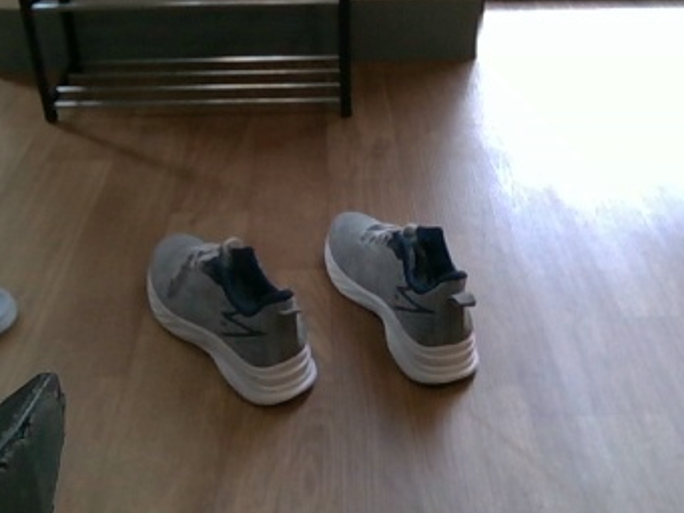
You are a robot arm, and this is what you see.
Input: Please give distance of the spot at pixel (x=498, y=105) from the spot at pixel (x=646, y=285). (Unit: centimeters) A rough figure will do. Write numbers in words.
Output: Fifty-one centimetres.
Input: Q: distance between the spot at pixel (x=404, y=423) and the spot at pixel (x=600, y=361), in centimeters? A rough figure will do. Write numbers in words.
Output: Twenty-three centimetres.
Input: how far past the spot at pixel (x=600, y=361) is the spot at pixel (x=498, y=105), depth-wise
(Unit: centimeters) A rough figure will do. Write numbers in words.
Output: Fifty-two centimetres.
